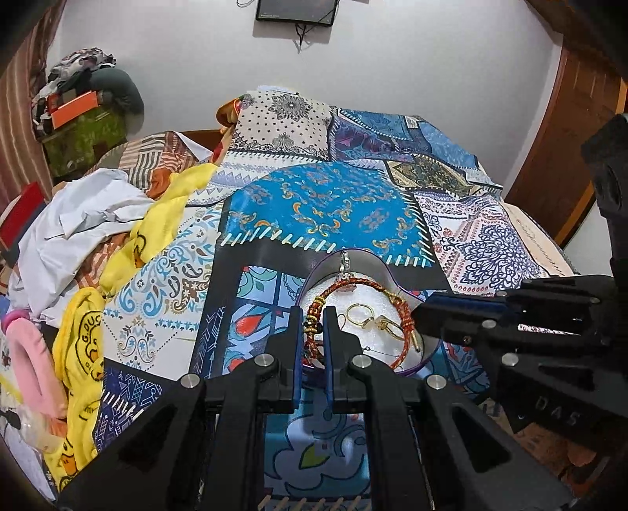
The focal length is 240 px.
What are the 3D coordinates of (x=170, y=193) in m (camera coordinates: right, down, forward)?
(-0.258, -0.107, 0.367)

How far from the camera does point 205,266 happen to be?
0.198m

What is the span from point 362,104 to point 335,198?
4.275 ft

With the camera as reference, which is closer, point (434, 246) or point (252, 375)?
point (252, 375)

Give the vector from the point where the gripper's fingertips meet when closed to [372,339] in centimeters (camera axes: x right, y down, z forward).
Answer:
(3.6, 1.9, 1.2)

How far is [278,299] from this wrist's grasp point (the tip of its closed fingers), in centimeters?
4.9

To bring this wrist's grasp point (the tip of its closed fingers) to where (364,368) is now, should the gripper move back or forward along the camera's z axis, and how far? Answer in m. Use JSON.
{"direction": "back", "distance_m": 0.056}

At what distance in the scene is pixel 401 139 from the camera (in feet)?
2.139

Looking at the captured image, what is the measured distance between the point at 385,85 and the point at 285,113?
107.2 centimetres

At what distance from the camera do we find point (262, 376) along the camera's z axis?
0.072 metres

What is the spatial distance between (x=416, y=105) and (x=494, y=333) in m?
1.629

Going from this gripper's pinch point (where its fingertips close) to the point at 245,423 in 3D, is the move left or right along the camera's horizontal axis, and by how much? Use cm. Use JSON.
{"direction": "left", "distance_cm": 1.8}

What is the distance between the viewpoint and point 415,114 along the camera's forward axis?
129.1 cm

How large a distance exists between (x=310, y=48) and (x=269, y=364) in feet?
4.771

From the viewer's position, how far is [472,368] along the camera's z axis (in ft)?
0.450

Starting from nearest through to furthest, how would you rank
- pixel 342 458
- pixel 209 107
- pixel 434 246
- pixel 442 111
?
pixel 342 458
pixel 434 246
pixel 209 107
pixel 442 111

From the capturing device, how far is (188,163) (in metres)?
0.722

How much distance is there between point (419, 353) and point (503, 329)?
64mm

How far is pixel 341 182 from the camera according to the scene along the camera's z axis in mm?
311

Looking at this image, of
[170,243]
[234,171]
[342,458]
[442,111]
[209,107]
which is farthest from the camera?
[442,111]

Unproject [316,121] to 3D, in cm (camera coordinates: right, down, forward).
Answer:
(0.5, -31.7, 52.2)

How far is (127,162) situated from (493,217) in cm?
103.2

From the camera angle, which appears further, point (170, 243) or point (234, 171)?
point (234, 171)

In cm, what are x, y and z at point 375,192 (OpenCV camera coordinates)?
(7.9, -8.0, 30.3)

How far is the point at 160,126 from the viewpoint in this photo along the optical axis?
1145 millimetres

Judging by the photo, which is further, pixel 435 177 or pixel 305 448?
pixel 435 177

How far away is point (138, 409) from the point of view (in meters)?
0.122
